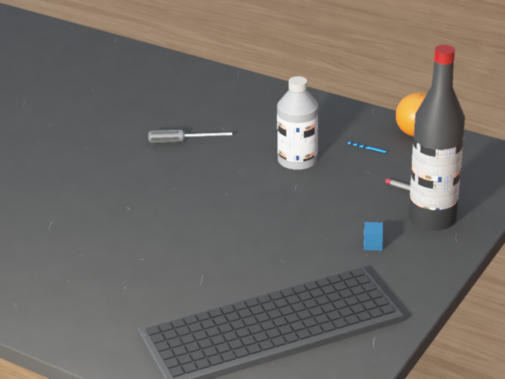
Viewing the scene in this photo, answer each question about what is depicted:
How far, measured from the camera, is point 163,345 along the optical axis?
1808mm

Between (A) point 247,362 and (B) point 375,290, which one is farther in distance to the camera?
(B) point 375,290

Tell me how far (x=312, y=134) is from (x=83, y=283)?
0.482 metres

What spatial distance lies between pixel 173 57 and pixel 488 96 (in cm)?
152.6

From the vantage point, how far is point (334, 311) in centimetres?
186.4

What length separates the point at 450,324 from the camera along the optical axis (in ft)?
9.710

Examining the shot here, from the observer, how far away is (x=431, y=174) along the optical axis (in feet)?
6.558

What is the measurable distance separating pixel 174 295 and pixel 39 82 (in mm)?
719

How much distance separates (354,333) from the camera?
184.1 centimetres

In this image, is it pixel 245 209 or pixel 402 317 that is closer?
pixel 402 317

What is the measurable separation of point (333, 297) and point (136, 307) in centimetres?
28.9

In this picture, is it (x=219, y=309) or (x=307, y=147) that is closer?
(x=219, y=309)

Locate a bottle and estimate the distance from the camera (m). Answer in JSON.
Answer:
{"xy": [297, 126], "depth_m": 2.162}

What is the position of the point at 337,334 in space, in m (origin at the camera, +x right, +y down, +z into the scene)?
(0.119, 0.203, 1.829)

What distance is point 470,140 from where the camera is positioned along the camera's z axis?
2.277m

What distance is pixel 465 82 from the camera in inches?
153.41

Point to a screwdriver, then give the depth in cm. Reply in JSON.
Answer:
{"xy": [174, 136], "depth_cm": 227.5}

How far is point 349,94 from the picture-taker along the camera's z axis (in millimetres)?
3848

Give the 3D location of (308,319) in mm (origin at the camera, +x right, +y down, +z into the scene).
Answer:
(79, 185, 1850)
